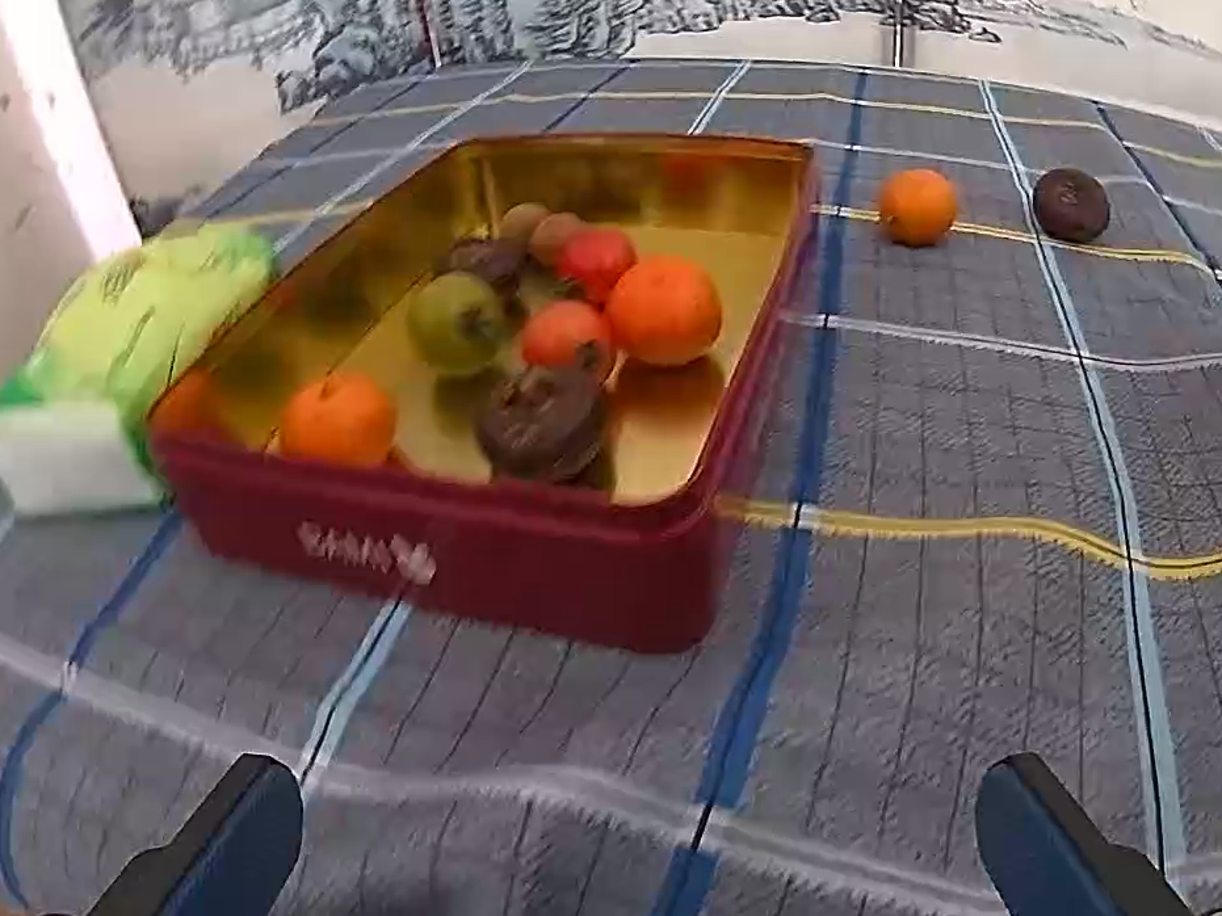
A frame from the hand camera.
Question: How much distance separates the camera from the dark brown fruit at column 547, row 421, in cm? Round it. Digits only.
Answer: 23

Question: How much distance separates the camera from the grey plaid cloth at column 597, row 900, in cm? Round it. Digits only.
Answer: 15

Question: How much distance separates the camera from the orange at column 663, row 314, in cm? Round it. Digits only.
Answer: 26

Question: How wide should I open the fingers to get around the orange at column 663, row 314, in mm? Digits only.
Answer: 37

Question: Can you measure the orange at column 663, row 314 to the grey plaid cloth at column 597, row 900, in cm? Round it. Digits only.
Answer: 18

